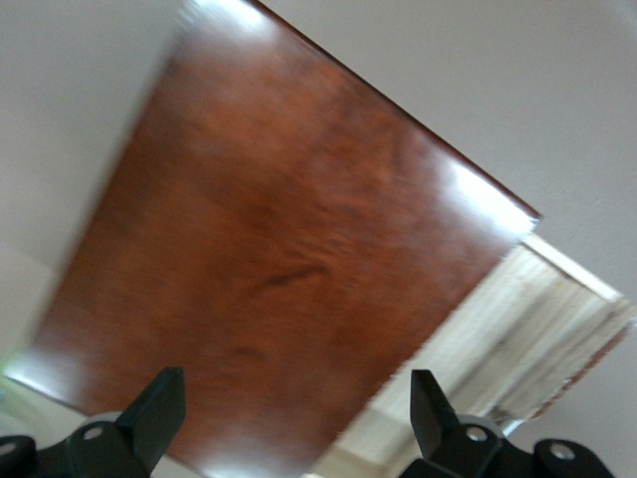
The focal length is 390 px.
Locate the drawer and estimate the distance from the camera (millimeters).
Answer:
(508, 319), 387 millimeters

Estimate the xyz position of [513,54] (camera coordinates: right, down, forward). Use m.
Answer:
(0.209, -0.206, 0.416)

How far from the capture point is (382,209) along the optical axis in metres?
0.259

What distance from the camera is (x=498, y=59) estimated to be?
41.8 centimetres

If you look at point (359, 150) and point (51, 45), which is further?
point (51, 45)

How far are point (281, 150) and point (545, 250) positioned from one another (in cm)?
24.9

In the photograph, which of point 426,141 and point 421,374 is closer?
point 421,374

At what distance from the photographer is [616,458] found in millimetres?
588

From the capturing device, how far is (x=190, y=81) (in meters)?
0.236

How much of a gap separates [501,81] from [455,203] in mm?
253

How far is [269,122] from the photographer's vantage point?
9.57 inches

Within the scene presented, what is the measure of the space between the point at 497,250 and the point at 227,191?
189 millimetres

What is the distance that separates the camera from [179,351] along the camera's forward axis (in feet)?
0.982

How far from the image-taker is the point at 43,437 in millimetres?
625

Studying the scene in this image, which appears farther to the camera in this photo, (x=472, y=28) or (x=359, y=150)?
(x=472, y=28)

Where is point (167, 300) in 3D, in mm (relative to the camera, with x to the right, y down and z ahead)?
(-114, 42, 285)

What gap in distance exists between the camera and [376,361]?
296mm

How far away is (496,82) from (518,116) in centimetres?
4.7

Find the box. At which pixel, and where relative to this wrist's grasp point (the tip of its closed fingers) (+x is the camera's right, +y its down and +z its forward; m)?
(290, 250), offset (-0.012, -0.057, 0.106)
